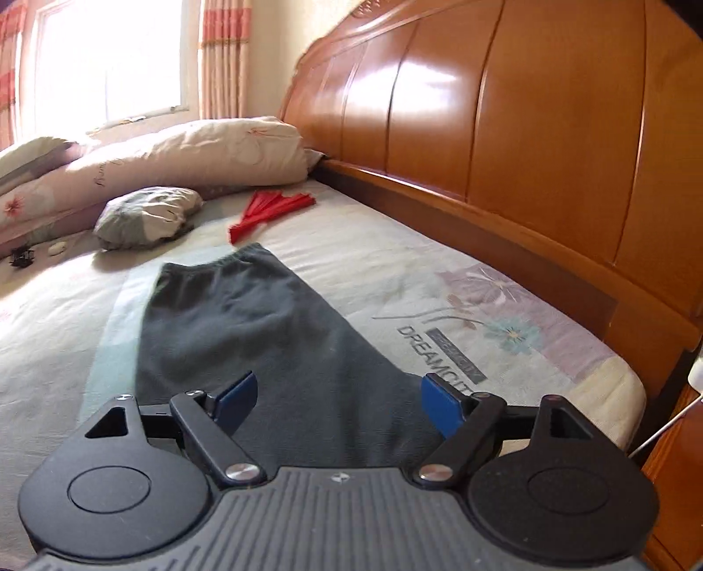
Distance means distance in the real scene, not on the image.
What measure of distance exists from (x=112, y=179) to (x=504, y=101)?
34.29 inches

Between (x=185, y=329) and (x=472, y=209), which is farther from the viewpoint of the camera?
(x=472, y=209)

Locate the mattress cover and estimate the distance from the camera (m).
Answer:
(444,356), 0.258 m

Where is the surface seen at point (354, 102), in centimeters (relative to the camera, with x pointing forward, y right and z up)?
(75.2, 4.0, 52.6)

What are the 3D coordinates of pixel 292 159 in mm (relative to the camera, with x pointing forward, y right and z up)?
(827, -127, 386)

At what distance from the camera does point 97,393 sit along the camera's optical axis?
0.225 metres

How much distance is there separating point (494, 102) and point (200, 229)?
568 millimetres

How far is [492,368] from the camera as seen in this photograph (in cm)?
24.4

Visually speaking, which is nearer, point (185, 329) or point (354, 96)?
point (185, 329)

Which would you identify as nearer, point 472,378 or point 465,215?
point 472,378

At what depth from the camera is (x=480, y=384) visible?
22.9 centimetres

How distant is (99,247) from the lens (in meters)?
0.561

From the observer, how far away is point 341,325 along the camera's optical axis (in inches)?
10.27

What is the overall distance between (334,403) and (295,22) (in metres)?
2.193

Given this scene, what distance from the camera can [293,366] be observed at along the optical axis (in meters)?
0.227

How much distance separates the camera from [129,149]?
0.699 metres

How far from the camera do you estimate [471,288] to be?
0.367 meters

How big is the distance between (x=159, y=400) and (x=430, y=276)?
322 mm
